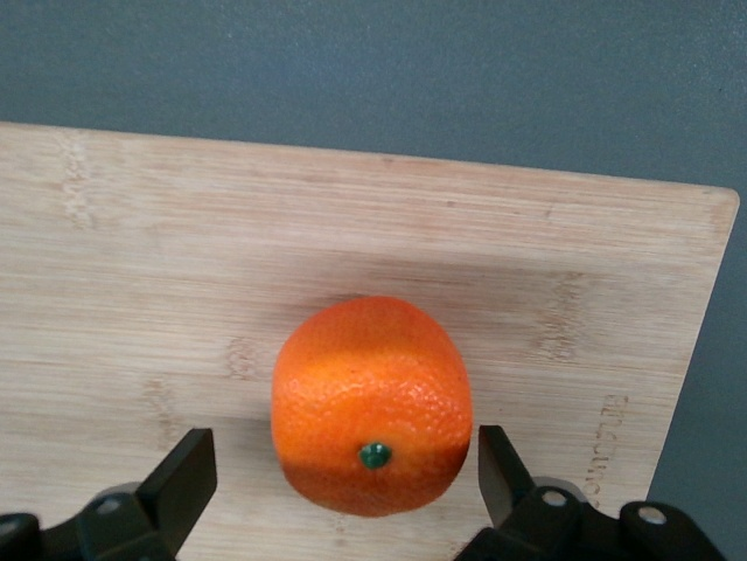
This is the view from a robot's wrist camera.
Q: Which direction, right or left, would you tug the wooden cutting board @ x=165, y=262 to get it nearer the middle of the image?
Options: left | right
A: right
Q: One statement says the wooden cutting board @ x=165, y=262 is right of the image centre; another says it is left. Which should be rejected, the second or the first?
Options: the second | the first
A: the first
